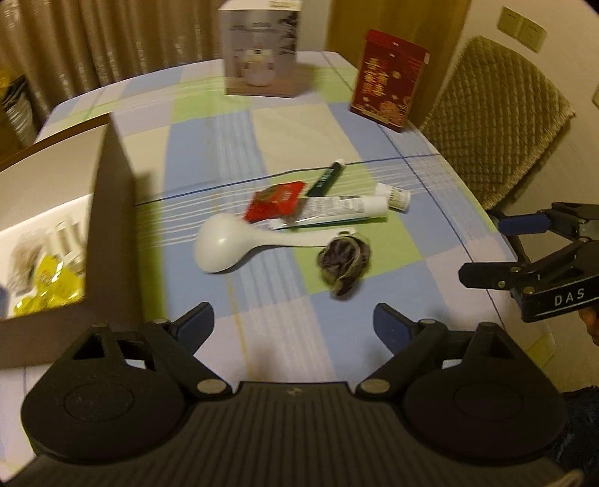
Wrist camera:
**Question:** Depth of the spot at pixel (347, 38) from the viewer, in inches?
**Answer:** 25.4 inches

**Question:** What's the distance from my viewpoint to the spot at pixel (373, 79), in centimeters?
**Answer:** 40.8 centimeters

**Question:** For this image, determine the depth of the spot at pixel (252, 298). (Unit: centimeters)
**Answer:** 27.8 centimeters

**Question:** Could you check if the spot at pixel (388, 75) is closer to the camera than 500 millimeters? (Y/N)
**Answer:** Y

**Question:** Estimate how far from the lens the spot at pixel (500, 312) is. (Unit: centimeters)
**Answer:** 28.1 centimeters

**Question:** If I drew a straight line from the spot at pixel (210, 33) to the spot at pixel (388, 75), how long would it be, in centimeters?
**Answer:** 130.5 centimeters

